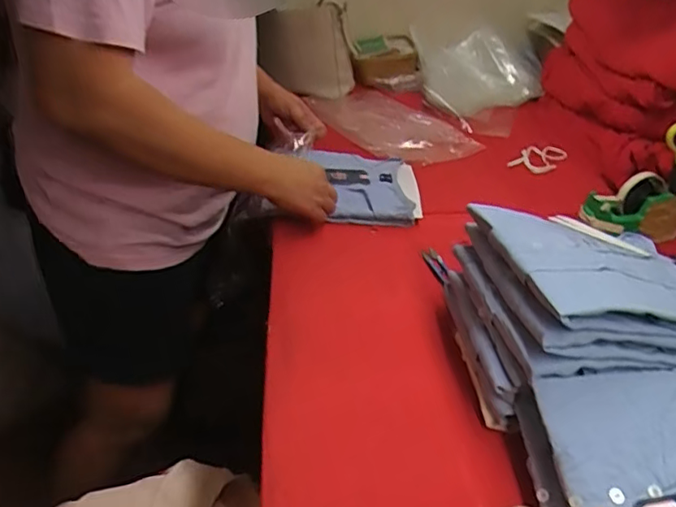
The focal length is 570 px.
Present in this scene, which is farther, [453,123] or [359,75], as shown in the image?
[359,75]

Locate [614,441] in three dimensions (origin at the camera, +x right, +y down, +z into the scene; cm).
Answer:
(23.5, 16.0, 47.5)

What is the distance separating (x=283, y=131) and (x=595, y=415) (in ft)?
2.338

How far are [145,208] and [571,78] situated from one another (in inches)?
39.43

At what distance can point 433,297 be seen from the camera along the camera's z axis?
2.642 feet

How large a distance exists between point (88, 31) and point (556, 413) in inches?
23.71

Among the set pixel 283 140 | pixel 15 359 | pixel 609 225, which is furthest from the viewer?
pixel 15 359

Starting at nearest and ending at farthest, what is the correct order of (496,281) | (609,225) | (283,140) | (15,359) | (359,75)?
(496,281) < (609,225) < (283,140) < (15,359) < (359,75)

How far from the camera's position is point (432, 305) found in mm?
800

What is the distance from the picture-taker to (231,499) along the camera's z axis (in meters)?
0.718

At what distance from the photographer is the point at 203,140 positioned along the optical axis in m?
0.688

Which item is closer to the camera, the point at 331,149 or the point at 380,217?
the point at 380,217

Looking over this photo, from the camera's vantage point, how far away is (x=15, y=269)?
1.237 metres

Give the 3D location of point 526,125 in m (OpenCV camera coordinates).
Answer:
(0.442, -0.300, 1.323)

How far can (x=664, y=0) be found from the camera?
1289 millimetres

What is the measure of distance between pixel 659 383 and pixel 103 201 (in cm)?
70.5

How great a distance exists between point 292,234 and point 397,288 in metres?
0.179

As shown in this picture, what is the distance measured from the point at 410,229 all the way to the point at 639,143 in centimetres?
46.7

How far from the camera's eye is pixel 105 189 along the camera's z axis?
844 millimetres

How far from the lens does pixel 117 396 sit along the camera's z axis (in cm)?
98.9

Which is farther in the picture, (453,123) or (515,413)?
(453,123)

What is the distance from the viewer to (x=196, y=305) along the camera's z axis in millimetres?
1200

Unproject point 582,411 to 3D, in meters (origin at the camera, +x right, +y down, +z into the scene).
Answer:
(0.217, 0.140, 0.499)
